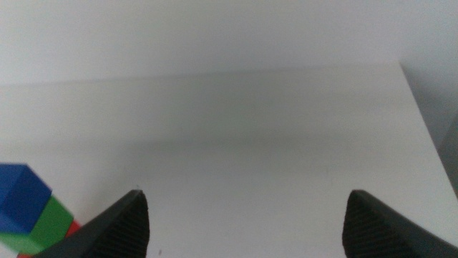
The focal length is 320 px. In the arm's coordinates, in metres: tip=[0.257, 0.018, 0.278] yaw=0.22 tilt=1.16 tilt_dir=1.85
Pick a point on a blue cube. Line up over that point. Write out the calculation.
Blue cube: at (24, 190)
Spot straight below the gripper: below the picture
Offset right in the picture ≈ -0.232 m
Offset up in the picture ≈ 0.128 m
Picture right, in the arm's axes = (cos(yaw), sin(yaw)) = (cos(0.22), sin(0.22)) = (0.976, 0.218)
Picture up, in the arm's axes = (-sin(yaw), cos(yaw)) = (-0.218, 0.976)
Move = offset right × picture right + offset up × picture up = -0.232 × (0.976, 0.218) + 0.128 × (-0.218, 0.976) = (-0.254, 0.074) m
New position = tip + move = (0.257, 0.018) + (-0.254, 0.074) = (0.003, 0.092) m
Distance to move = √((-0.254)² + 0.074²) = 0.265 m
Lined up already (within 0.02 m)? 0.265 ≥ 0.02, so no
